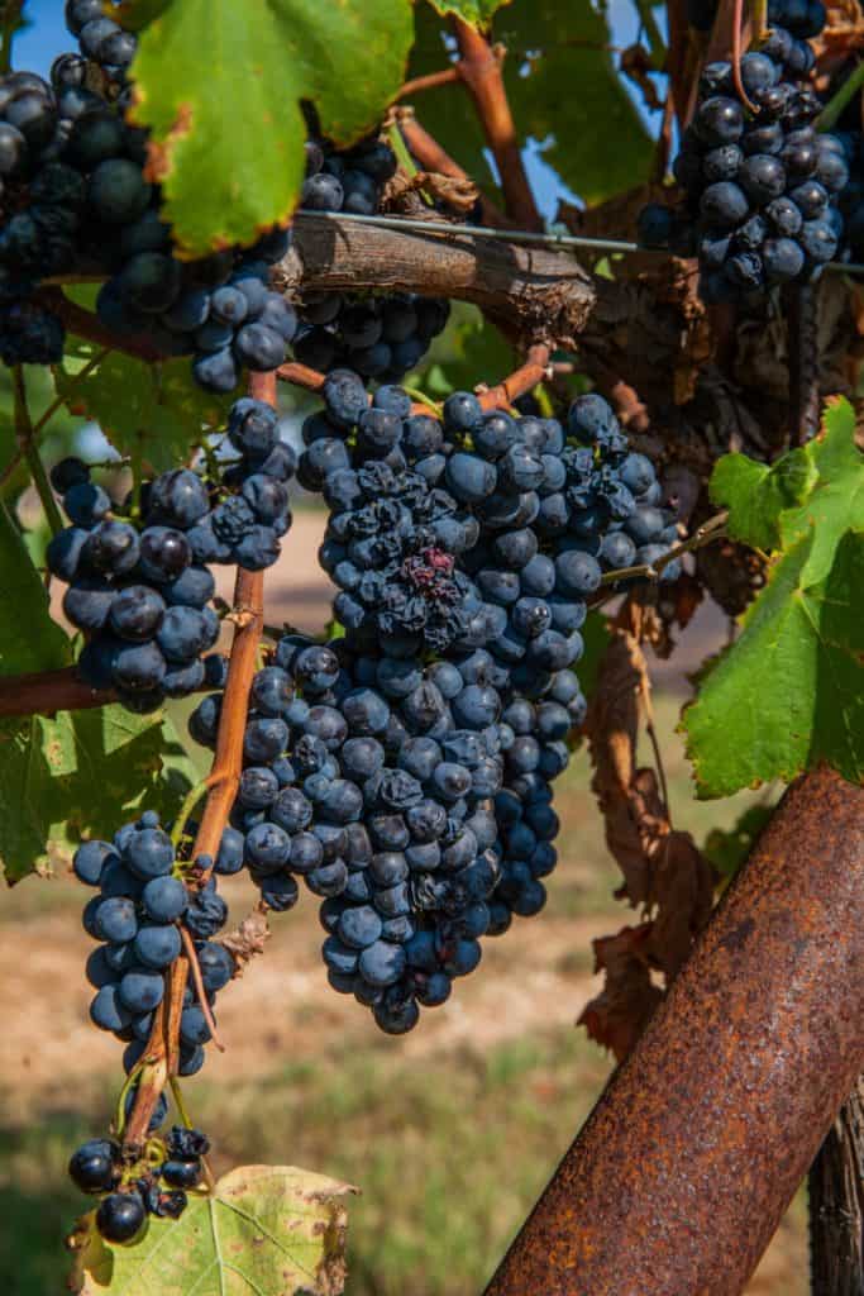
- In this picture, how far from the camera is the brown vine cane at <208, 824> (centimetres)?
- around 60.8 cm
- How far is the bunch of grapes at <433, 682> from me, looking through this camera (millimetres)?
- around 644 mm
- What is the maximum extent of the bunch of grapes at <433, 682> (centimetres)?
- around 18.5 cm
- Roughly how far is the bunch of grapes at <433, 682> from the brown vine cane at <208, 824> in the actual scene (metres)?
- around 0.086 m
